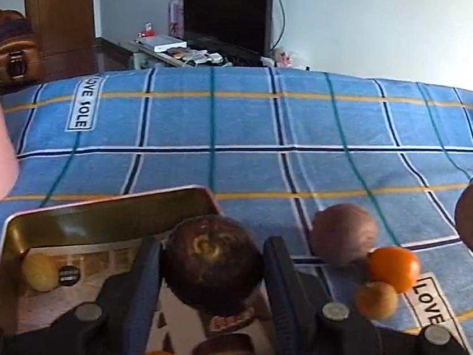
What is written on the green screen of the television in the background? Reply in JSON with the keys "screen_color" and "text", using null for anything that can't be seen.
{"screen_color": "black", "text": null}
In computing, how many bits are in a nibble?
Four bits
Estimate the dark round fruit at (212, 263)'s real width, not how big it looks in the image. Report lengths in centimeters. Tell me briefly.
3.6 centimetres
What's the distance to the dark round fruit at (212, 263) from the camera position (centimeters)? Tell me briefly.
It's 11.3 centimetres away.
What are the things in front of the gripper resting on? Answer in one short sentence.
They are resting on a blue checked cloth.
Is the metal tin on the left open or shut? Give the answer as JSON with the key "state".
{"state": "open"}
